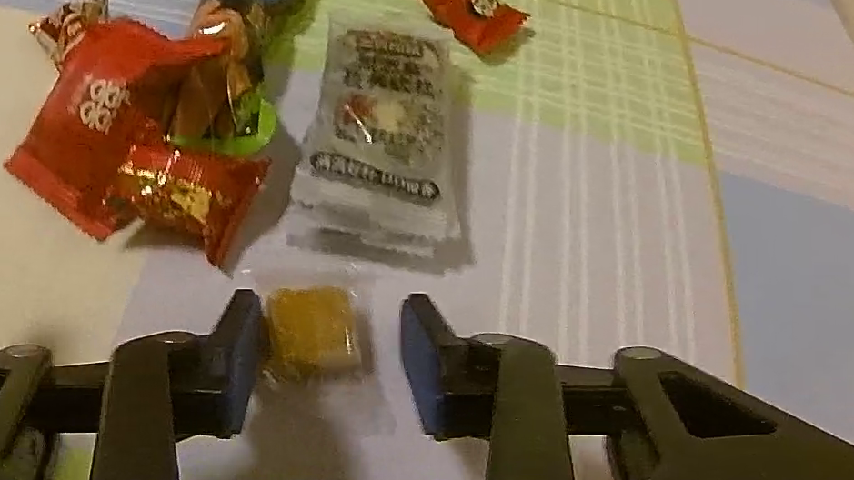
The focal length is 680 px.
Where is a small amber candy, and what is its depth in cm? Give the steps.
Location: (312, 329)
Edges: (312, 287), (317, 379)
Span in pixels = √((317 − 312)² + (379 − 287)²) = 92 px
Real span ≈ 2.3 cm
Depth = focal length × real span / span in pixels = 680 × 2.3 / 92 = 17.0 cm
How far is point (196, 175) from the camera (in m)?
0.180
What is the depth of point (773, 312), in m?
0.176
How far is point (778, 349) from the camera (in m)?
0.167
